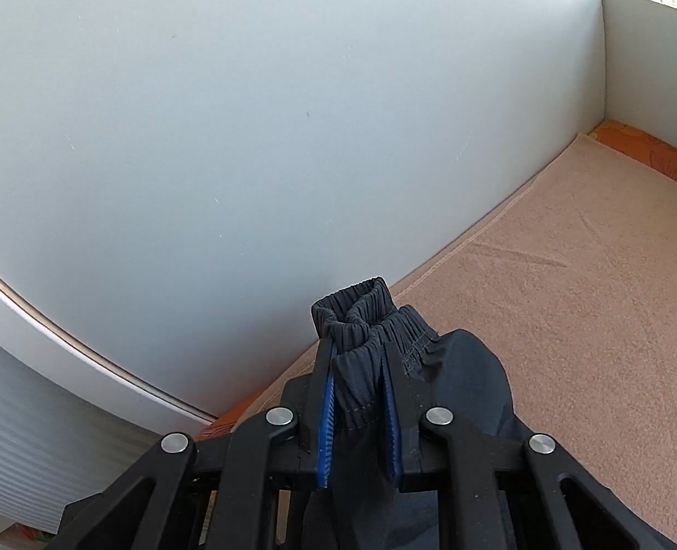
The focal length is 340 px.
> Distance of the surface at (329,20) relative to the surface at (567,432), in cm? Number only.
27.4
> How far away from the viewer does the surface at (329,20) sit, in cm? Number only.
13.5
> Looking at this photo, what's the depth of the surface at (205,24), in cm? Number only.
11.3
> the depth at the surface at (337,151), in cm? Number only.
18.8
